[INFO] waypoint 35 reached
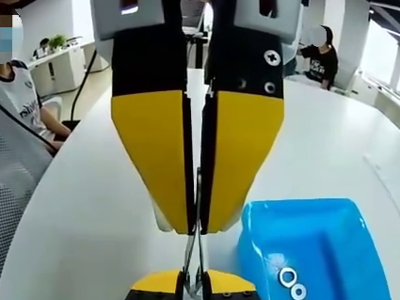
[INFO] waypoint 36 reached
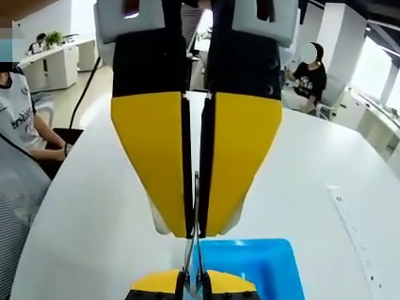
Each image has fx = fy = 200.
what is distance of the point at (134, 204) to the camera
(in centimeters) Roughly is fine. approximately 28 cm
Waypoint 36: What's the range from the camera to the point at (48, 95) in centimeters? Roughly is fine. approximately 247 cm
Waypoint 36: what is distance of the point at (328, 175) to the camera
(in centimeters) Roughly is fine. approximately 43 cm
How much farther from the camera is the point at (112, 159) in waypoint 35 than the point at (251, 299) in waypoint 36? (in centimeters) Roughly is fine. 19 cm
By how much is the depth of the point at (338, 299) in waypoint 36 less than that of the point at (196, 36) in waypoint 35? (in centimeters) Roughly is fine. 50 cm
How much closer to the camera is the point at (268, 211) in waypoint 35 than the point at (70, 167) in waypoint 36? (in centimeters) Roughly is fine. 18 cm
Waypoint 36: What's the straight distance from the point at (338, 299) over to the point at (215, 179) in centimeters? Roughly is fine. approximately 32 cm
